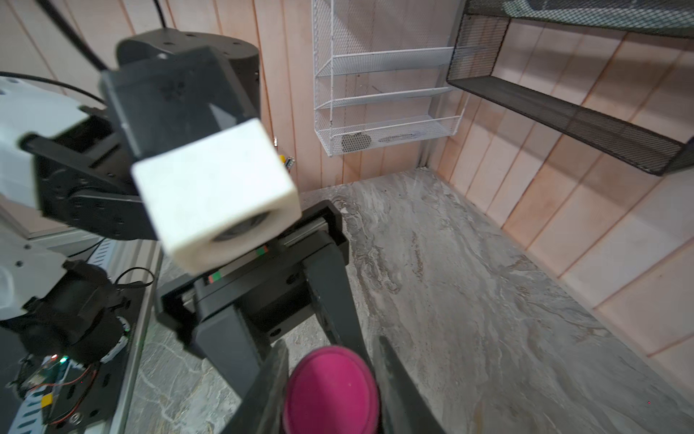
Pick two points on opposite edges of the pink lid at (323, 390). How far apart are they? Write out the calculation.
True span ≈ 2.9 cm
Edge pixels: (287, 390), (376, 390)
Span in pixels = 376 - 287 = 89 px
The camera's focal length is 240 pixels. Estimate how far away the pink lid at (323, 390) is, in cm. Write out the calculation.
Depth = focal length · true span / span in pixels = 240 · 2.9 / 89 = 7.8 cm
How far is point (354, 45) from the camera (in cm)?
53.4
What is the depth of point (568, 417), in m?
0.309
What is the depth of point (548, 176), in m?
0.468
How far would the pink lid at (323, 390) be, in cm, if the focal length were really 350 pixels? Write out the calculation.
Depth = focal length · true span / span in pixels = 350 · 2.9 / 89 = 11.4 cm
